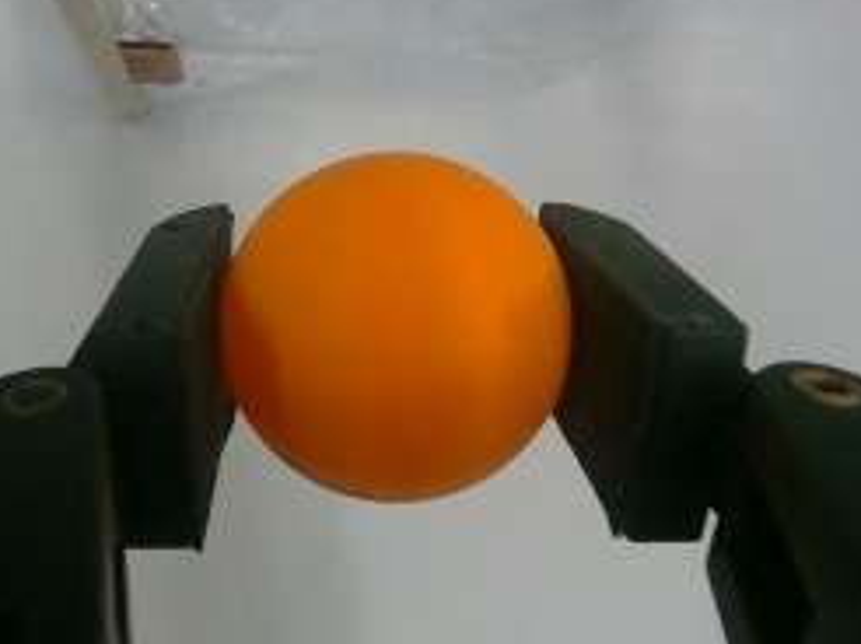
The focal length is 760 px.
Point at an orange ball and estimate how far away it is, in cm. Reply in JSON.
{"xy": [397, 323], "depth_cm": 8.4}
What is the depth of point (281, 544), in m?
0.288
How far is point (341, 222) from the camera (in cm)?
9.0
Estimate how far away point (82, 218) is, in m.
0.290
